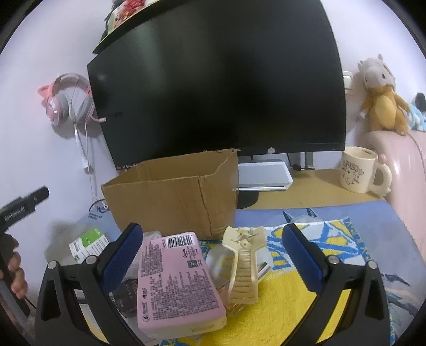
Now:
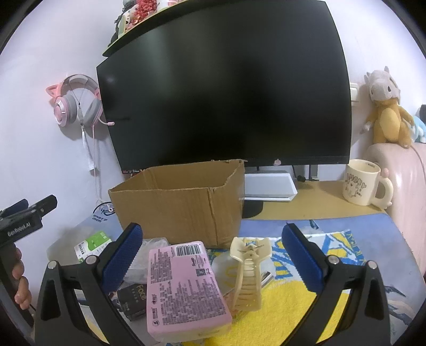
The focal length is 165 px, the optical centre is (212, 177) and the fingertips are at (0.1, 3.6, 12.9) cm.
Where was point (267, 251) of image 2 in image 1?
[262, 240]
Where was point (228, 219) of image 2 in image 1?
[221, 208]
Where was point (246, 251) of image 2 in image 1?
[240, 241]
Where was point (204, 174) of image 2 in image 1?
[197, 165]
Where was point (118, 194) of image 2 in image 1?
[110, 189]
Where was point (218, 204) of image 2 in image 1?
[210, 193]
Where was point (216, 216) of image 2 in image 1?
[208, 206]
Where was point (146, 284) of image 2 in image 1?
[137, 278]
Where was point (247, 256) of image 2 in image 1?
[241, 247]
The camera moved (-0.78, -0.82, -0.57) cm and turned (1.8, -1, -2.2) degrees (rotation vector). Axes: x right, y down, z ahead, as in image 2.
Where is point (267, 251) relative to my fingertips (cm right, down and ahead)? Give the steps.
Same point in image 1: (262, 240)
Lens distortion: too large to triangulate
Depth by eye: about 15.1 cm
Right of the camera: about 5.7 cm
Down from the camera: about 7.6 cm
From the fingertips = (right, down, depth) - fingertips = (5.7, 7.6, 15.1) - (0.1, 3.6, 12.9) = (5.6, 4.0, 2.2) cm
Would the fingertips close on that exact spot? no
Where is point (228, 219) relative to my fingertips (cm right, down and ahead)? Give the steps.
Same point in image 1: (221, 208)
Lens distortion: small
Corrected for the turn = (221, 208) rotated by (-1.8, 1, 2.2) degrees = (223, 214)
Disparity in x = 223 - 228 = -5 px, too small to triangulate
Depth by eye: about 21.5 cm
Right of the camera: about 2.2 cm
Down from the camera: about 5.6 cm
From the fingertips = (right, down, depth) - fingertips = (2.2, 5.6, 21.5) - (0.1, 3.6, 12.9) = (2.1, 2.0, 8.6) cm
Would the fingertips close on that exact spot? no
